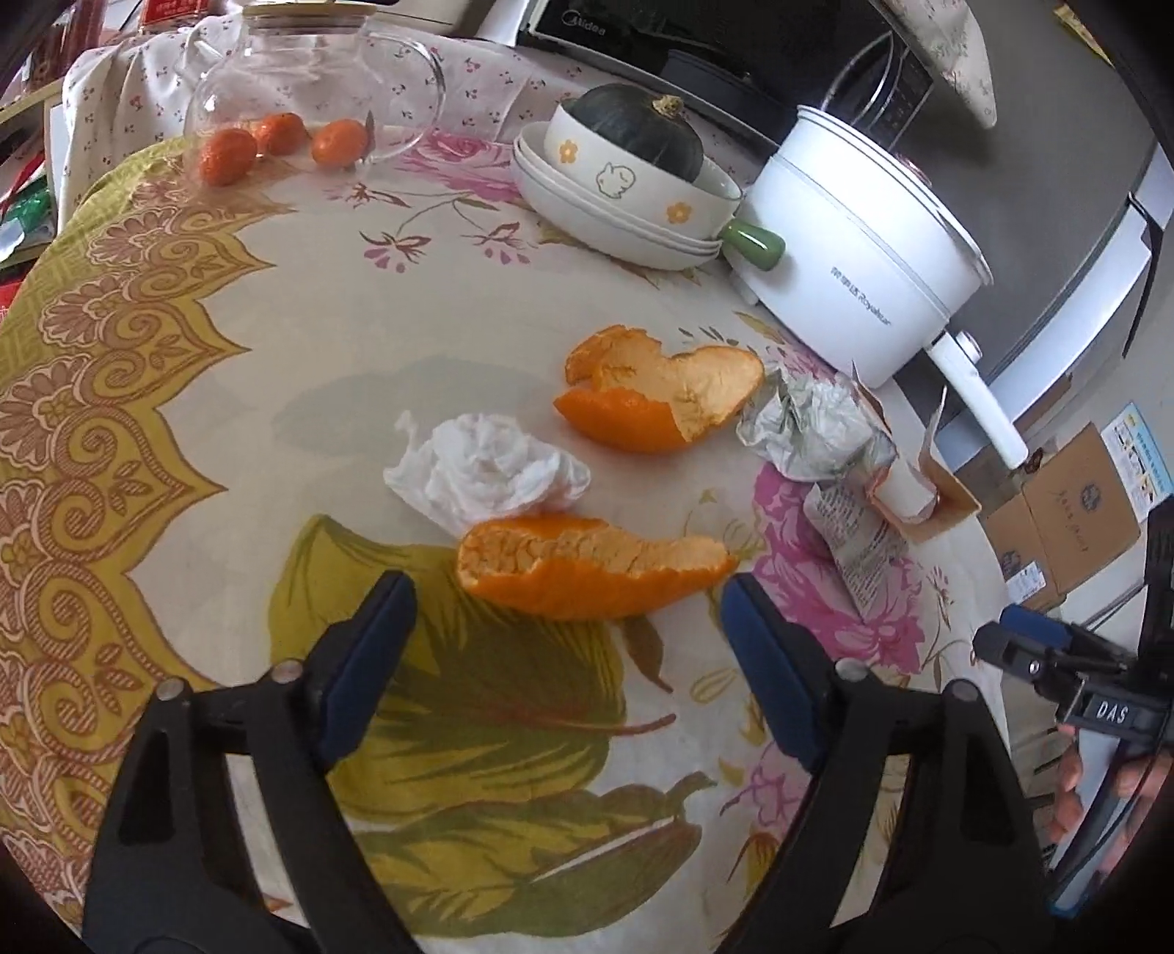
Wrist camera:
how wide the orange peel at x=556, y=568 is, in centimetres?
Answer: Around 2.9 centimetres across.
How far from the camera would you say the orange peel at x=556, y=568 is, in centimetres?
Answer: Estimated at 10.7 centimetres.
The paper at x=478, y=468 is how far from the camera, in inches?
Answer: 4.4 inches, roughly.
